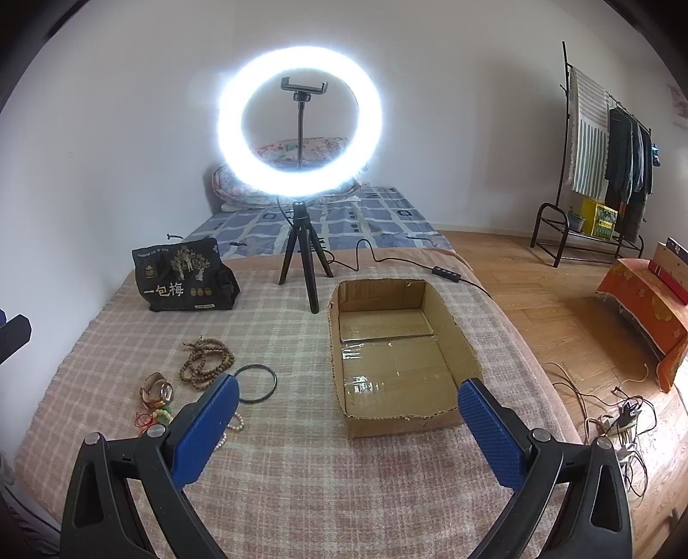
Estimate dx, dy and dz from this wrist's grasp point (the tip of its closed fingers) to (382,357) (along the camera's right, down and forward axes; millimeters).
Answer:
(53, 50, 257)

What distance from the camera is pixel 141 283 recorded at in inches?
17.97

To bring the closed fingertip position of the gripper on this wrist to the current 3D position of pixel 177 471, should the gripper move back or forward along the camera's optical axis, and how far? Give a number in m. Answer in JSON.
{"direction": "back", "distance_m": 0.077}

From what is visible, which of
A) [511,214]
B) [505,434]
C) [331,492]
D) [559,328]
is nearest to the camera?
[505,434]

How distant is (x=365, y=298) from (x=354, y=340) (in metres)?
0.087

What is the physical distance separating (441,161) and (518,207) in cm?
76.2

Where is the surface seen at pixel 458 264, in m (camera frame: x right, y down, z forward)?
(0.299, -0.093, 0.660)

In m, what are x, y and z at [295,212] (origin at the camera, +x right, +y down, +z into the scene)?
(-0.092, -0.157, 0.457)

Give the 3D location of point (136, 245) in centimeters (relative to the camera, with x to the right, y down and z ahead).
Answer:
(-67.7, -17.2, 64.1)

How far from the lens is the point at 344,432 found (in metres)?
0.289

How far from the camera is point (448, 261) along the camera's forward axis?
66.5cm

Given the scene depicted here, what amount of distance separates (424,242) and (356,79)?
56.9 centimetres

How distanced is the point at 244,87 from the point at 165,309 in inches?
18.53

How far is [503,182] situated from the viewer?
1580 mm

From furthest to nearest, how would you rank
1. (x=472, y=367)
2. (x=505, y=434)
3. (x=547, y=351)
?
(x=547, y=351)
(x=472, y=367)
(x=505, y=434)

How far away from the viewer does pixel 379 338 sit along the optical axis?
417 millimetres

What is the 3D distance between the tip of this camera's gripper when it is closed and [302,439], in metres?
0.207

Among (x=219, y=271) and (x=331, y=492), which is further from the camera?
(x=219, y=271)

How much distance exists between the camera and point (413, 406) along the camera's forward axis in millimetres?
310

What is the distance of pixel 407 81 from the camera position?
1.221 meters

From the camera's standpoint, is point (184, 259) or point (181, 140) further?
point (181, 140)

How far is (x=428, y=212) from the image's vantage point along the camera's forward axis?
68.79 inches

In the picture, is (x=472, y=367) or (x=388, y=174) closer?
(x=472, y=367)

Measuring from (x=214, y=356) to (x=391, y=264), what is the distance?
452 millimetres

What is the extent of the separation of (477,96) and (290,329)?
1903mm

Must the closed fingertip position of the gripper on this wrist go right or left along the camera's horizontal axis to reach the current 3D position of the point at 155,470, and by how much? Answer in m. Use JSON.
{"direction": "left", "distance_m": 0.051}

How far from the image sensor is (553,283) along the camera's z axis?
119.9cm
